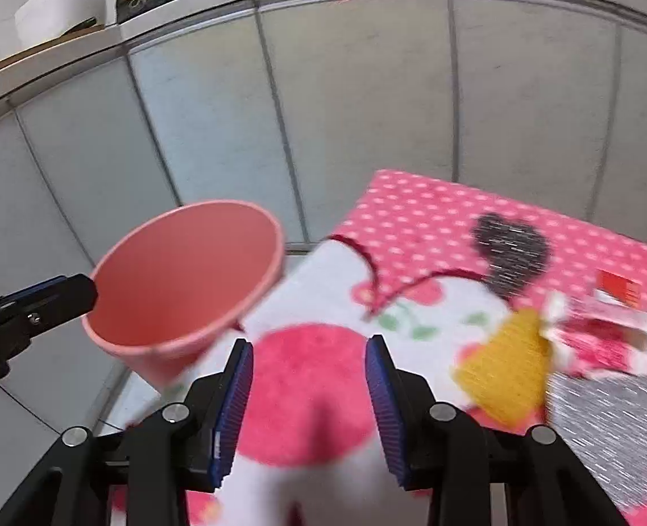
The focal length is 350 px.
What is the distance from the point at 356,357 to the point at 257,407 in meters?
0.072

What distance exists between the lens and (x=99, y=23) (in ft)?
1.828

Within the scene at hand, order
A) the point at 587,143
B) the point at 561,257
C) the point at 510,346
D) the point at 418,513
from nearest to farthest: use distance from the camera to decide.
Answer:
the point at 418,513, the point at 510,346, the point at 561,257, the point at 587,143

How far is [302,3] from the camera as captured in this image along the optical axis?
56.2cm

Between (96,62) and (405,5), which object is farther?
(96,62)

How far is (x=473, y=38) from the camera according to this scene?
0.541 metres

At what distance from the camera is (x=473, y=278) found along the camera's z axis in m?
0.260

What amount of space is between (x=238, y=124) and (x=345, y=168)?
0.281 meters

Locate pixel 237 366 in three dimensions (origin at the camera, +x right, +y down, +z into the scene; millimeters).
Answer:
(-27, 32, 103)

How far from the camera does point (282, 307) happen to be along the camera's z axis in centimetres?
26.2

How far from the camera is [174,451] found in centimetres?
6.5

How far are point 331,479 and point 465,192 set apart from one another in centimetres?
28.7

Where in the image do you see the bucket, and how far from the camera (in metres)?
[188, 279], 0.444 metres

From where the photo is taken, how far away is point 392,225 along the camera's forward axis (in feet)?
1.048

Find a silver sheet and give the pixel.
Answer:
(619,427)

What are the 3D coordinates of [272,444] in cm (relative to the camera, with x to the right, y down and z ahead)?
(-2.9, 10.8, 18.6)

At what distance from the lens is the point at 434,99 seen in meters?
0.651

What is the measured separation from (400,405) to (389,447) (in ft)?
0.039

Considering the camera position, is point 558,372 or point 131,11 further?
point 131,11
